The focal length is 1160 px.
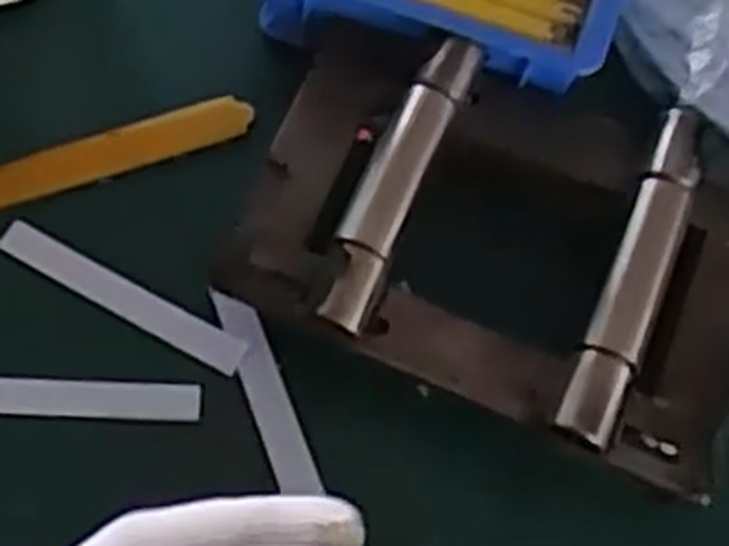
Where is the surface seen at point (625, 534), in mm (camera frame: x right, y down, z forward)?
(99, 100, 460)

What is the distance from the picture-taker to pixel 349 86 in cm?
47.4

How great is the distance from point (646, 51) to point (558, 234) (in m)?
0.097

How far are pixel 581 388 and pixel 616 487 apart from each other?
65 millimetres

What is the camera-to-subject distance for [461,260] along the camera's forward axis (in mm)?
492

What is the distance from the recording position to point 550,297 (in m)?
0.489

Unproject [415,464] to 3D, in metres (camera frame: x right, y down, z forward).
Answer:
(0.020, 0.076, 0.468)

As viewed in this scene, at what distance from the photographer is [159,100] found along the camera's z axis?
0.501m

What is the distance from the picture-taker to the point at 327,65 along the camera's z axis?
487mm

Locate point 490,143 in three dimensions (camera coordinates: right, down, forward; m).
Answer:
(0.050, -0.052, 0.472)

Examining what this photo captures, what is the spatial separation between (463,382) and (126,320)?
136mm

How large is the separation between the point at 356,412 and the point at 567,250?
0.355ft

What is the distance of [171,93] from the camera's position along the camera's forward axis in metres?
0.501

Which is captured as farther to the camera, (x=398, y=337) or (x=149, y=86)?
(x=149, y=86)

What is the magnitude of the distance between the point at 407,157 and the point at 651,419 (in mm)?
130

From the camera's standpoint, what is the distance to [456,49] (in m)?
0.460

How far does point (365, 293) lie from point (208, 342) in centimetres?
7.5

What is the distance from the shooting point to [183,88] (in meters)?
0.502

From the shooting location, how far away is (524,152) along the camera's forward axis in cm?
47.2
